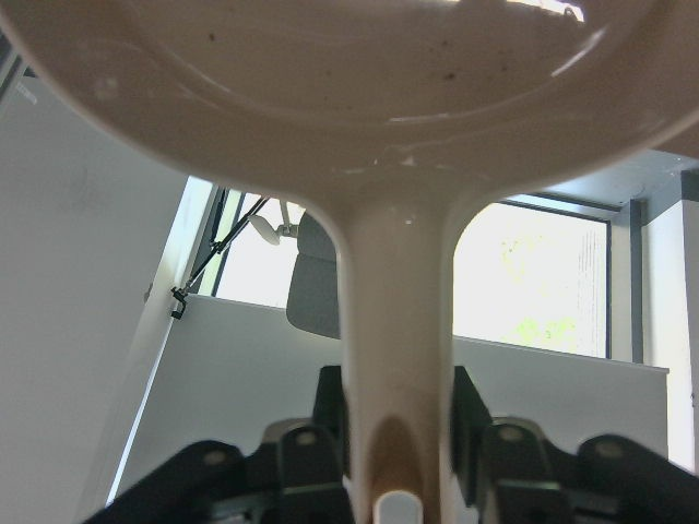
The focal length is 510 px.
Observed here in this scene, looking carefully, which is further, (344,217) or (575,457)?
(344,217)

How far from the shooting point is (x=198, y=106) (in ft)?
0.538

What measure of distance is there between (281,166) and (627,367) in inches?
77.03

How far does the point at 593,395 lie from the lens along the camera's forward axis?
1.772 metres

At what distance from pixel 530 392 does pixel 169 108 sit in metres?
1.826

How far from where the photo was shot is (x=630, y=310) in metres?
2.009

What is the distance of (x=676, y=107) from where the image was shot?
0.134 meters

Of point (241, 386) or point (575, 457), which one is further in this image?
point (241, 386)

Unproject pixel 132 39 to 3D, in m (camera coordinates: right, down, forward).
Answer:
(-0.071, -0.070, 0.161)

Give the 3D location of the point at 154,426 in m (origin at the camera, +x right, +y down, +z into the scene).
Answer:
(-0.690, 0.561, 1.727)

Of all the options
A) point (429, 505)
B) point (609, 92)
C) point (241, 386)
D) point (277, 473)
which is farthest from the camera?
point (241, 386)

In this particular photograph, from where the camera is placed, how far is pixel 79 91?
128 millimetres

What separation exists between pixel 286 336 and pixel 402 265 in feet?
5.711

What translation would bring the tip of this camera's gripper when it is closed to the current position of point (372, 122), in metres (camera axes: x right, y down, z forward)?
(-0.006, -0.087, 0.019)

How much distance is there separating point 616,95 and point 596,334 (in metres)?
2.209

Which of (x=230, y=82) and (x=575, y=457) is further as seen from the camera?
(x=230, y=82)

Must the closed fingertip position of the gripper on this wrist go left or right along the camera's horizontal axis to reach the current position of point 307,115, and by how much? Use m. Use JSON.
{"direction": "left", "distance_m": 0.029}

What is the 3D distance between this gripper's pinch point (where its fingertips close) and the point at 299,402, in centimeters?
167.1

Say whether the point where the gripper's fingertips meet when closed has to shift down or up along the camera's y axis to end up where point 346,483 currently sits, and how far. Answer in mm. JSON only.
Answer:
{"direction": "down", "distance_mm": 20}

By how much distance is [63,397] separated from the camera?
4.978 feet

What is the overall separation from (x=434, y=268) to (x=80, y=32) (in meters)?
0.118

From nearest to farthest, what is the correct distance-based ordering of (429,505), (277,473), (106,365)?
(277,473)
(429,505)
(106,365)

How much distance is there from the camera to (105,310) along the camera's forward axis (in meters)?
1.614

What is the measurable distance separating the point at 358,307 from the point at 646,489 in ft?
0.241

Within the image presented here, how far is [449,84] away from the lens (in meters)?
0.177

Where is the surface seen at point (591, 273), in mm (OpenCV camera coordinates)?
(1020, 55, 2231)

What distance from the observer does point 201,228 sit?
6.564ft
